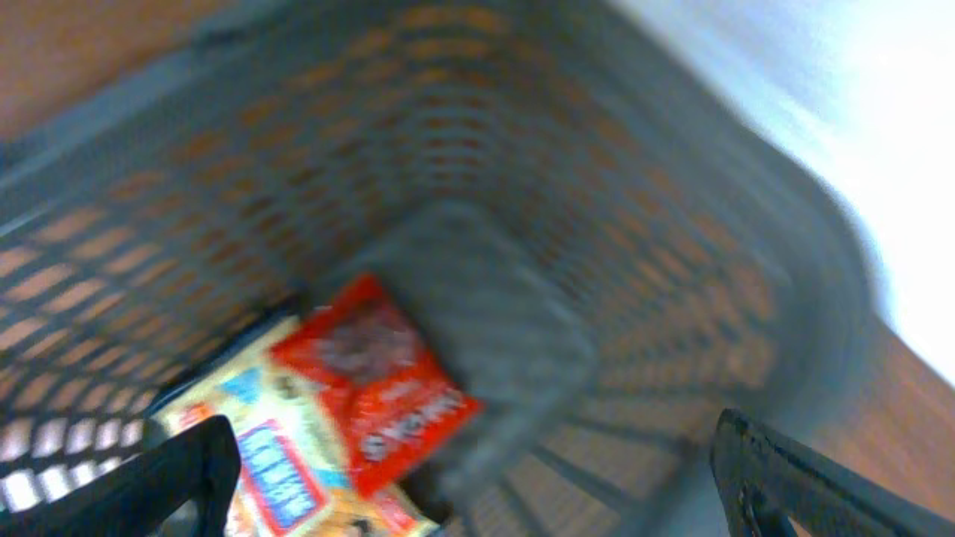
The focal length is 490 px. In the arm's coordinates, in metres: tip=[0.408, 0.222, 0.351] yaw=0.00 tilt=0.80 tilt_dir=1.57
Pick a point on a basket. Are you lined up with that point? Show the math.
Basket: at (631, 217)
Spot straight below the gripper: (473, 443)
Gap right in the image ≈ 0.095 m
Gap up in the image ≈ 0.133 m
Image right, in the arm's axes = (cos(yaw), sin(yaw)) = (cos(0.00), sin(0.00)) = (1.000, 0.000)
Image up, in the arm's axes = (-sin(yaw), cos(yaw)) = (0.000, 1.000)
Move = gap right × image right + gap up × image up = 0.095 × (1.000, 0.000) + 0.133 × (0.000, 1.000) = (0.095, 0.133) m
Target = tip + move = (0.408, 0.222) + (0.095, 0.133) = (0.503, 0.355) m
Length of the move = √(0.095² + 0.133²) = 0.163 m
Lined up (within 0.02 m)? 0.163 ≥ 0.02, so no
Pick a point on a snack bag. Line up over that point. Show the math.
Snack bag: at (355, 351)
Spot straight below the gripper: (473, 443)
Gap right in the image ≈ -0.103 m
Gap up in the image ≈ 0.075 m
Image right, in the arm's axes = (cos(yaw), sin(yaw)) = (cos(0.00), sin(0.00)) = (1.000, 0.000)
Image up, in the arm's axes = (-sin(yaw), cos(yaw)) = (0.000, 1.000)
Move = gap right × image right + gap up × image up = -0.103 × (1.000, 0.000) + 0.075 × (0.000, 1.000) = (-0.103, 0.075) m
Target = tip + move = (0.408, 0.222) + (-0.103, 0.075) = (0.305, 0.297) m
Length of the move = √((-0.103)² + 0.075²) = 0.127 m
Lined up before moving (within 0.02 m)? 0.127 ≥ 0.02, so no
